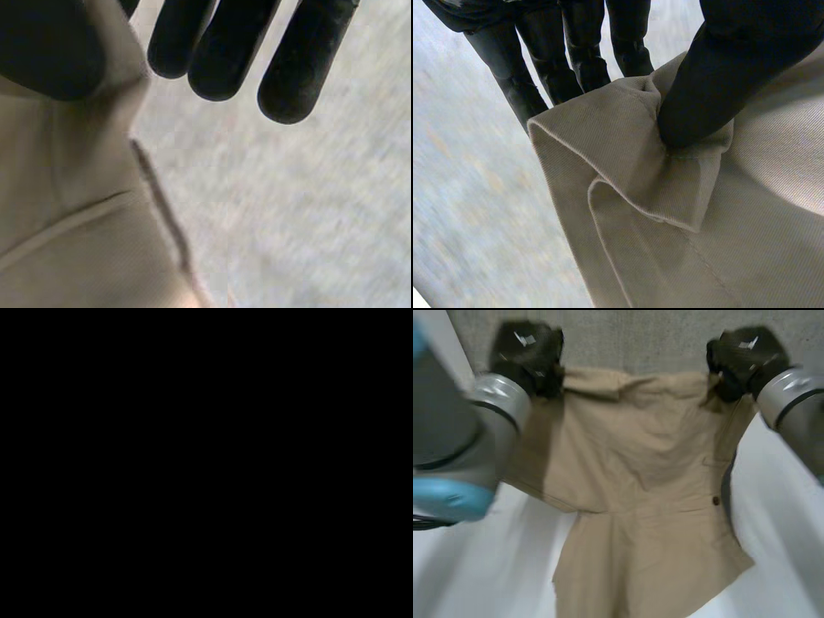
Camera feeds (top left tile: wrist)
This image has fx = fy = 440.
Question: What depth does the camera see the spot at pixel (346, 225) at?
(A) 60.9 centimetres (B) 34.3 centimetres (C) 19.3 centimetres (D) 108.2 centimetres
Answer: (A) 60.9 centimetres

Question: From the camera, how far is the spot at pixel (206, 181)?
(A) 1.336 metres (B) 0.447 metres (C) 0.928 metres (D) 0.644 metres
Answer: (D) 0.644 metres

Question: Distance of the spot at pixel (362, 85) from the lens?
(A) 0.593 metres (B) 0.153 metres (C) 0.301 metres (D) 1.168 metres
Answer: (A) 0.593 metres

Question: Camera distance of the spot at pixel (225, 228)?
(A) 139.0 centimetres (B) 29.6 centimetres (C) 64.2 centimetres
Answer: (C) 64.2 centimetres

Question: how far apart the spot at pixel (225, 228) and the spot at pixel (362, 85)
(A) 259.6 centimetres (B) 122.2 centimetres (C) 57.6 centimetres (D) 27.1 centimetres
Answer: (D) 27.1 centimetres

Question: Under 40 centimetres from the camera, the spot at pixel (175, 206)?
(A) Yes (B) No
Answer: (B) No

